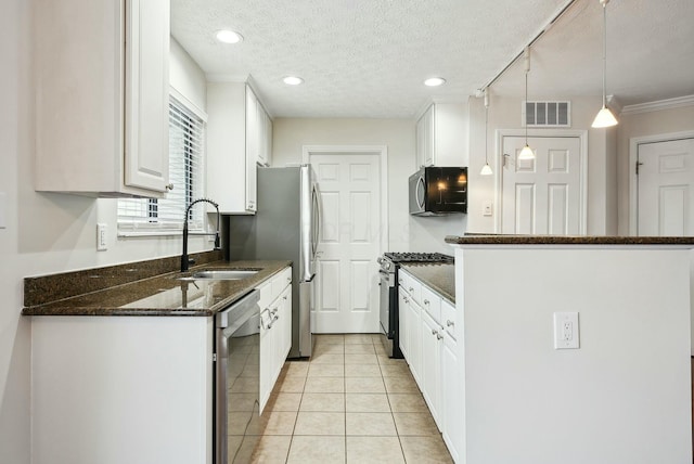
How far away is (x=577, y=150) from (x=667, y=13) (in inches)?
59.4

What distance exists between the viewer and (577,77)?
313 cm

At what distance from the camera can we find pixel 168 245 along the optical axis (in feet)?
7.85

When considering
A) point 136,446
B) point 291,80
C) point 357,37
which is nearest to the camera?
point 136,446

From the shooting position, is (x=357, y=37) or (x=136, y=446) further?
(x=357, y=37)

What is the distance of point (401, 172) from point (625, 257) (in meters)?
2.97

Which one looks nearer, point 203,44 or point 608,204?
point 203,44

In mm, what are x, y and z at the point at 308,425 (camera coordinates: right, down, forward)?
(-235, 1180, 2305)

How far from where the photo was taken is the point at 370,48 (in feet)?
8.46

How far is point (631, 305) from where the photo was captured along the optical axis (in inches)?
57.0

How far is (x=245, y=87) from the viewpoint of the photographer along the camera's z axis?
10.0 feet

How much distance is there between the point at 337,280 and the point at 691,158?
3.59 meters

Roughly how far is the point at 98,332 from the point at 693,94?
4.80m

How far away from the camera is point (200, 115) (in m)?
2.86

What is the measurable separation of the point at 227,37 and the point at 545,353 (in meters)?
2.49

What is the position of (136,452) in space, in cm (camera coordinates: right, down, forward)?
(-73, 76, 130)

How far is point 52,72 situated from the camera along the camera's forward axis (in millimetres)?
1328

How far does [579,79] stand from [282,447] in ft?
11.7

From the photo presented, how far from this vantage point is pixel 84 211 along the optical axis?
1.60m

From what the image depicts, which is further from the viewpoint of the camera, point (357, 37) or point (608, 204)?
point (608, 204)

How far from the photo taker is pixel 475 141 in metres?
3.61

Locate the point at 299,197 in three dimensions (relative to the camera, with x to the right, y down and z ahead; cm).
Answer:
(-42, -31, 338)

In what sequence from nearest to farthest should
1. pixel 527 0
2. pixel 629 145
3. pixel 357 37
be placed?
pixel 527 0 → pixel 357 37 → pixel 629 145
